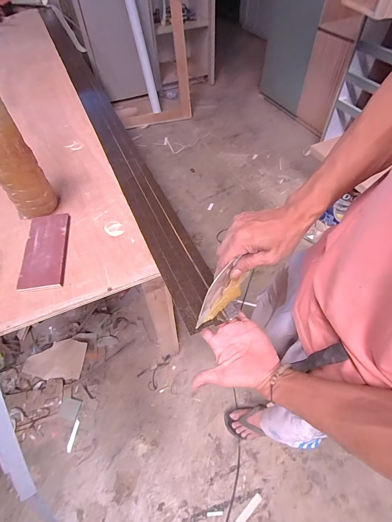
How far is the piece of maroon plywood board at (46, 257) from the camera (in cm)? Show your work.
Edge pixels: (48, 215), (40, 289)
Physical span ≈ 14.7 cm
Apparent span = √((48 − 40)² + (289 − 215)²) = 74 px
Focal length ≈ 280 px
Distance = focal length × physical span / apparent span = 280 × 14.7 / 74 = 55.6 cm
